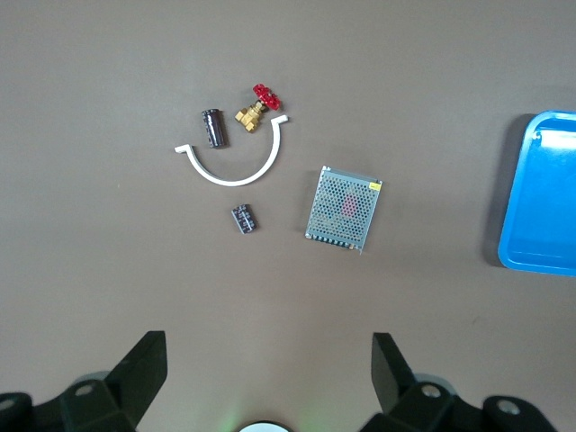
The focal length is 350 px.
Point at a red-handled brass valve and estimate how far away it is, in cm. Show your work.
Position in the image: (248, 116)
Edges: (240, 122), (270, 92)
Apparent span = sqrt((270 - 240)^2 + (122 - 92)^2) = 42 px
Physical span: about 7.0 cm
Distance = focal length * physical span / apparent span = 350 * 7.0 / 42 = 58.3 cm
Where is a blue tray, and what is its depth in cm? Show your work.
Position in the image: (538, 231)
Edges: (537, 116), (537, 271)
Apparent span = 271 - 116 = 155 px
Physical span: about 25.8 cm
Distance = focal length * physical span / apparent span = 350 * 25.8 / 155 = 58.3 cm
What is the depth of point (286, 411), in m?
0.707
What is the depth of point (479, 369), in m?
0.666
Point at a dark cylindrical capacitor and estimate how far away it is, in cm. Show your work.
Position in the image: (212, 119)
Edges: (210, 110), (219, 146)
Apparent span = sqrt((219 - 210)^2 + (146 - 110)^2) = 37 px
Physical span: about 6.1 cm
Distance = focal length * physical span / apparent span = 350 * 6.1 / 37 = 57.7 cm
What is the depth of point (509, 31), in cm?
55.0
